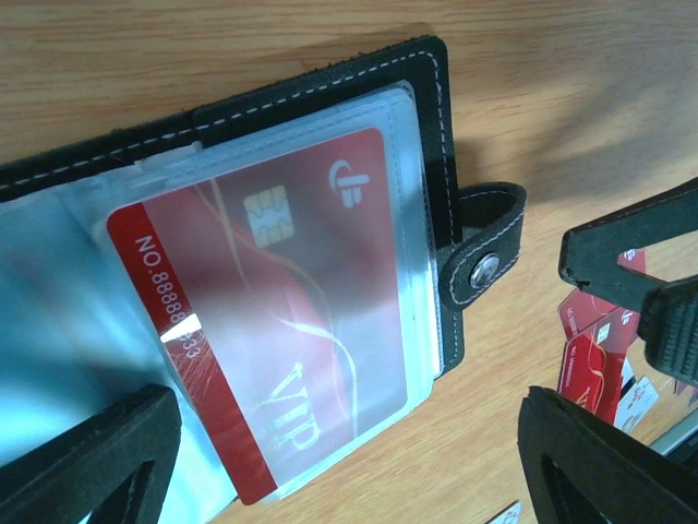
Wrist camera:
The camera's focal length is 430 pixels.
Q1. After rotating the image 180 degrees, would the red VIP card at (260, 266) be shown lower than the white card at (640, 397)?
A1. yes

Q2. To guide a person at the camera from the red VIP card at (260, 266) to the white card at (640, 397), do I say go right or left?
A2. right

Q3. If a pointer moved straight across the picture from left to right, would it pass the red VIP card at (260, 266) before the white card at (640, 397)?
A3. yes

Q4. In OpenGL-style texture coordinates with v = 0 at the bottom of the image, which has the smaller v, the red VIP card at (260, 266) or the white card at (640, 397)?
A4. the white card

